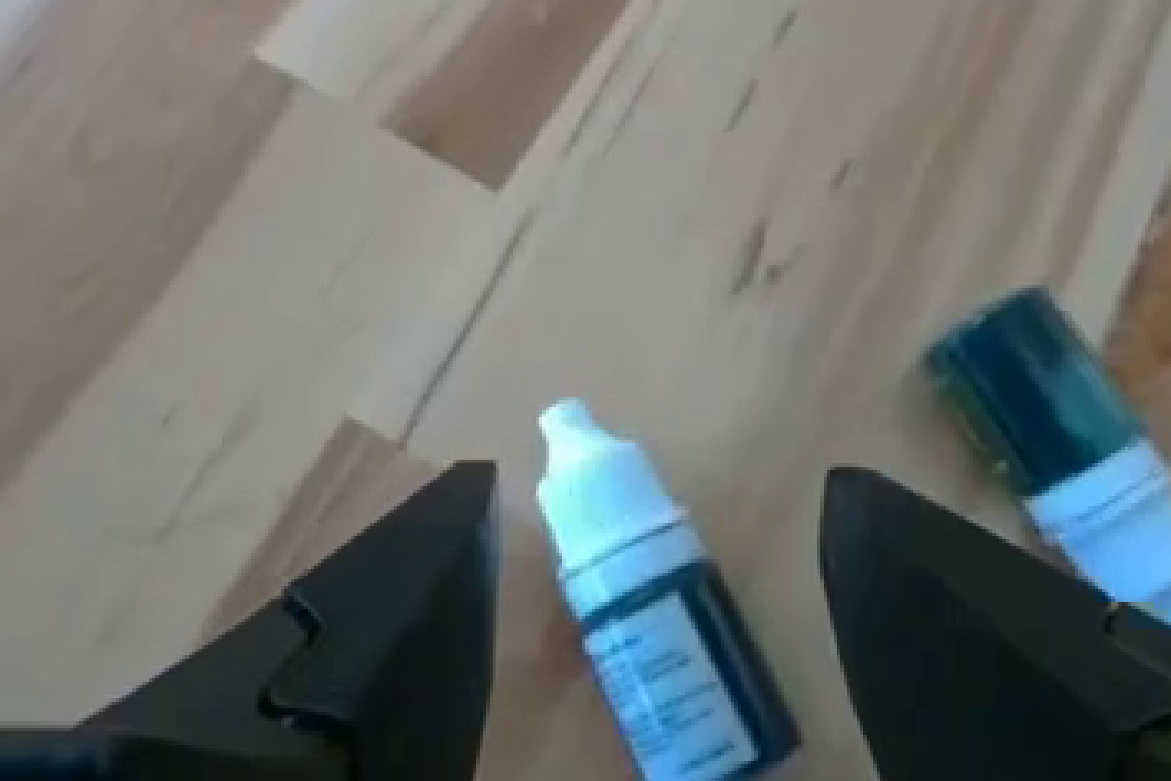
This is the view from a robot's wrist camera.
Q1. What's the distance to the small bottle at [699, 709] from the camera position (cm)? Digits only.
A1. 11.9

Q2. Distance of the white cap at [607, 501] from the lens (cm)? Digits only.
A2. 12.6

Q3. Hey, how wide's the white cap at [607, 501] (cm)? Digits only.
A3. 1.4

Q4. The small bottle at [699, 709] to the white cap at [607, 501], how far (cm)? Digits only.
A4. 2.5

